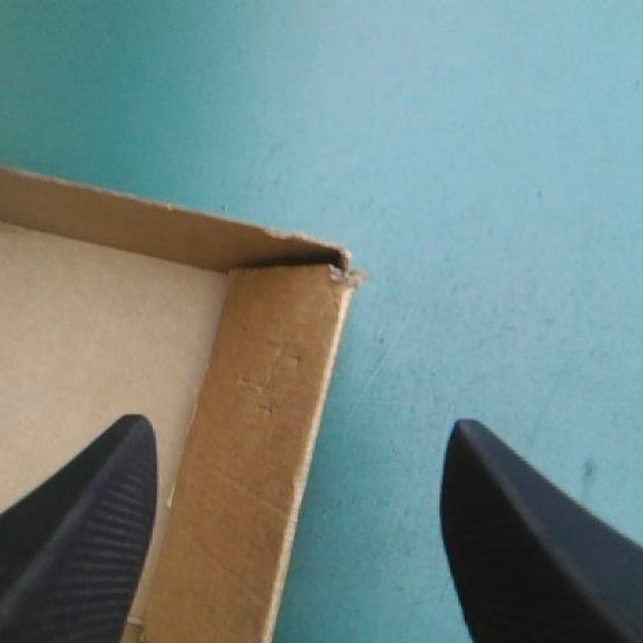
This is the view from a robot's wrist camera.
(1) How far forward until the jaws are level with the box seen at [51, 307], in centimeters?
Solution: Around 20.8 centimeters
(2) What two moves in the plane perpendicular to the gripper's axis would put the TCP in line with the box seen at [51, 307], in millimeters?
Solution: Left: 124 millimeters; down: 54 millimeters
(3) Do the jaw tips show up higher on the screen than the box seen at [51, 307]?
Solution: No
